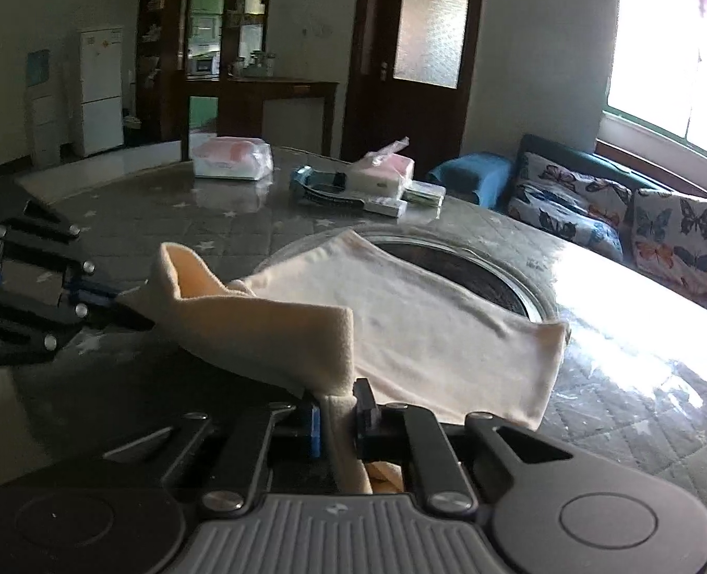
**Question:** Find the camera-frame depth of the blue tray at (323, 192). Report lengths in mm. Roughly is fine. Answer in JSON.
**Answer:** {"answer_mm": 580}

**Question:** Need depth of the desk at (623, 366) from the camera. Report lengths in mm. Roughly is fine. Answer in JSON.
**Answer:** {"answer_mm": 319}

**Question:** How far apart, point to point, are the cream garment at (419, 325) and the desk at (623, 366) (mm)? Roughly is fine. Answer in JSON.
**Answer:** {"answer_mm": 228}

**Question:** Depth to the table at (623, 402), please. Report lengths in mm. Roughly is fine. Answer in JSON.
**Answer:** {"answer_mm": 274}

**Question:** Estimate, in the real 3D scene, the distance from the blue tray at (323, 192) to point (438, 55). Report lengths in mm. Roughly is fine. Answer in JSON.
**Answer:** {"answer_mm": 2336}

